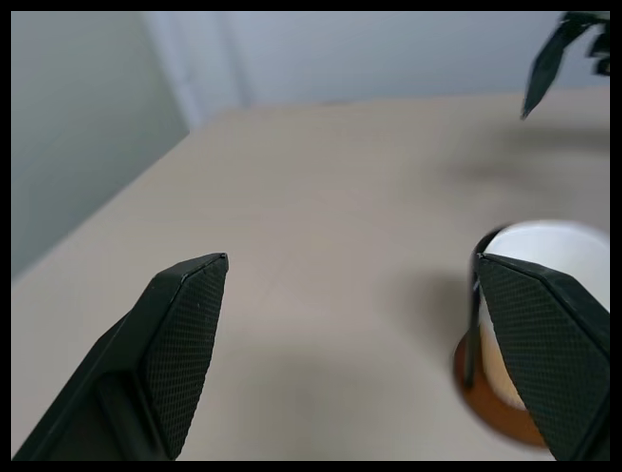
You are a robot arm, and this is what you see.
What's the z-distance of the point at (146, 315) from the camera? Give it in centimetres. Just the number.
6.6
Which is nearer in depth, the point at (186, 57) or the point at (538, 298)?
point at (538, 298)
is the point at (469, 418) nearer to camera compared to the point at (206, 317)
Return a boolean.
false
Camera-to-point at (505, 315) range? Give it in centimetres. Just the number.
9.0
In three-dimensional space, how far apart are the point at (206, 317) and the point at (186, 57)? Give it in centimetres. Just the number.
110.3
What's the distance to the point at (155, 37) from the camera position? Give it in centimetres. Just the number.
96.1
